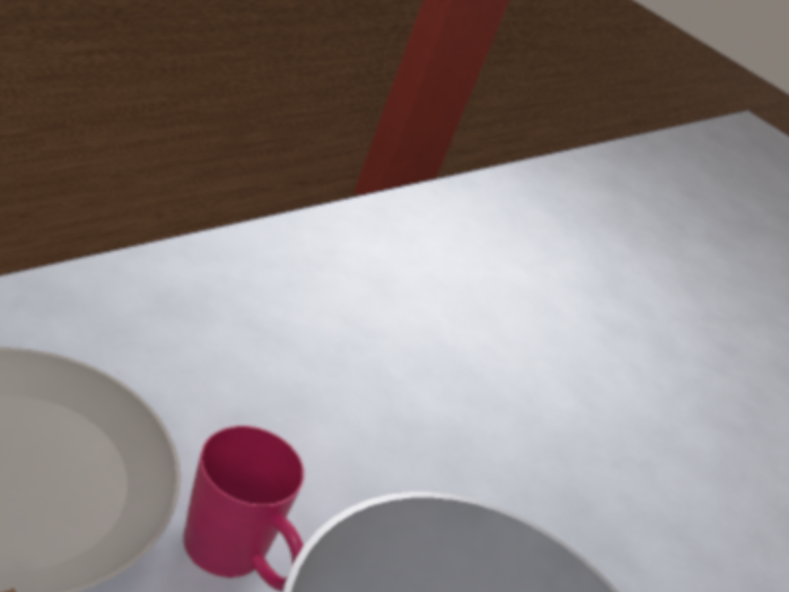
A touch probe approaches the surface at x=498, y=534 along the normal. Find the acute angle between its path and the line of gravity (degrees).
88
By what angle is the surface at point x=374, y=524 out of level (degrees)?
88
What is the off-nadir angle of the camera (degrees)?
56
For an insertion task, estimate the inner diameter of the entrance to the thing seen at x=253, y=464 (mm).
69
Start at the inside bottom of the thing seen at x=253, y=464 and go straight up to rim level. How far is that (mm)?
79
